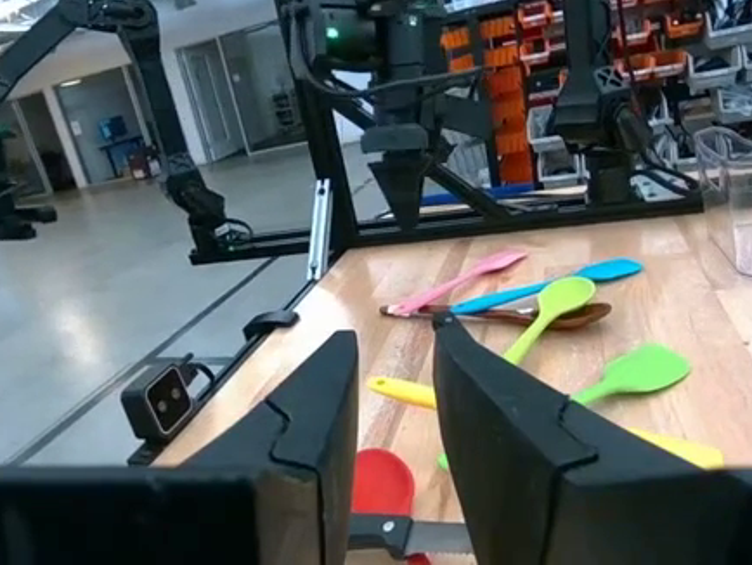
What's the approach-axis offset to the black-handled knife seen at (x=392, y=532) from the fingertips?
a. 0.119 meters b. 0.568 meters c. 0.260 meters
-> a. 0.119 meters
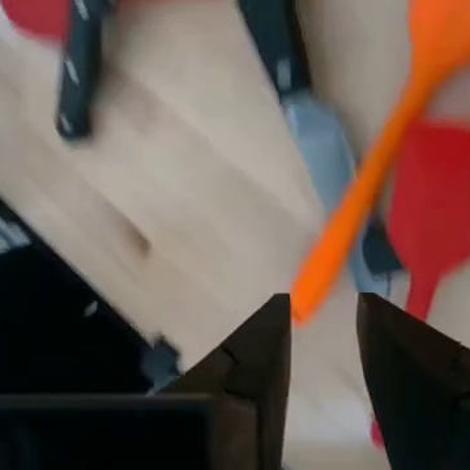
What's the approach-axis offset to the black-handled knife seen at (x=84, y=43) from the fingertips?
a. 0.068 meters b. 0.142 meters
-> b. 0.142 meters
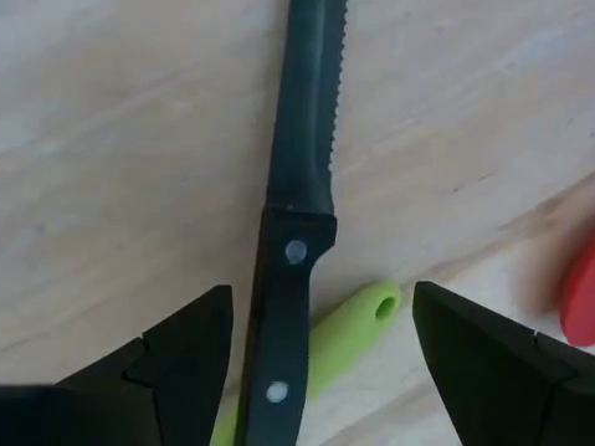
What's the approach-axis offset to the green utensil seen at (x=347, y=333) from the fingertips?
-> 0.017 meters
